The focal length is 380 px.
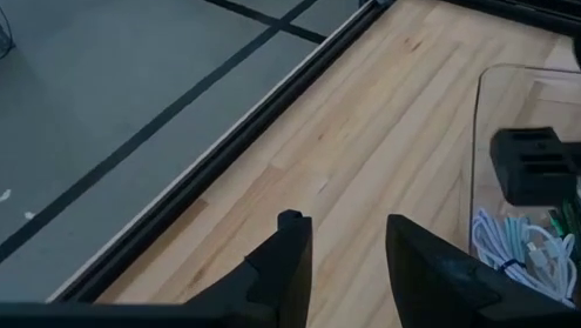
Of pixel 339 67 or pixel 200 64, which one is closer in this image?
pixel 339 67

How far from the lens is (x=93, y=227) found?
1.464m

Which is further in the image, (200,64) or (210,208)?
(200,64)

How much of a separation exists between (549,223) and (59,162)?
5.981 feet

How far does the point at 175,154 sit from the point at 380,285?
141.6 centimetres

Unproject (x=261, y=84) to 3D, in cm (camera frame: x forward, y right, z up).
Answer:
(184.9, -13.7, 38.2)

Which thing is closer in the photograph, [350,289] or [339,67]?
[350,289]

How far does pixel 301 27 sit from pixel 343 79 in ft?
5.605

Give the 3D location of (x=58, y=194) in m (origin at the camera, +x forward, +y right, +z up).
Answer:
(1.584, -0.925, -0.123)

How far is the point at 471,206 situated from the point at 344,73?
251mm

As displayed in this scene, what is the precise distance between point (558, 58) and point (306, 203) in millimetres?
407

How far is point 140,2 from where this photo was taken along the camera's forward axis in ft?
8.082

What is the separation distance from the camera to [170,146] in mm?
1666

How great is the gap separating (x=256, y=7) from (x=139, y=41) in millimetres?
693

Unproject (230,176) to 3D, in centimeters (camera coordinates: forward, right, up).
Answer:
(43.9, -6.7, -1.5)

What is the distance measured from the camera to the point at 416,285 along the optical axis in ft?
0.267

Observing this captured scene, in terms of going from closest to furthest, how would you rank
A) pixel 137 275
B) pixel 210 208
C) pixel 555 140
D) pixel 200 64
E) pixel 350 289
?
pixel 555 140
pixel 350 289
pixel 137 275
pixel 210 208
pixel 200 64

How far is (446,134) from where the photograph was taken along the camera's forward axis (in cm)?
43.7

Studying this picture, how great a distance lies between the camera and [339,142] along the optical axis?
17.71 inches

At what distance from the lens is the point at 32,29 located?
239.9cm

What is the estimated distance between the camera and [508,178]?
19.7cm

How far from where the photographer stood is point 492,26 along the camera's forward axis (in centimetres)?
55.0

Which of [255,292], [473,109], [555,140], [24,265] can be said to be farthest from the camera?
[24,265]
